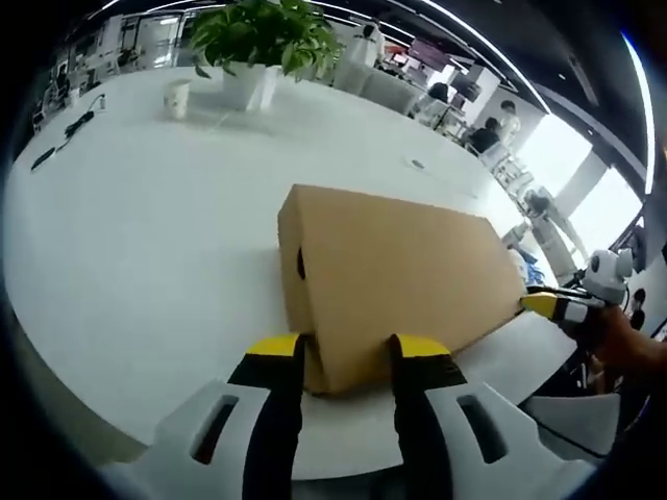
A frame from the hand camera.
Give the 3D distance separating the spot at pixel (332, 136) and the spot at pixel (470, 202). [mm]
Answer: Approx. 417 mm.
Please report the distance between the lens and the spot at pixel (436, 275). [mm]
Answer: Approx. 163 mm.
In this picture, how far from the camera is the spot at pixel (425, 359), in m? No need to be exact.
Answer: Approx. 0.08 m.
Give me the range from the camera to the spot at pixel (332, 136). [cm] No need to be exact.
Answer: Approx. 47 cm.
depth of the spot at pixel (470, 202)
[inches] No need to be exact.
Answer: Approx. 22 in.
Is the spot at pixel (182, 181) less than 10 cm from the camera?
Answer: Nope.
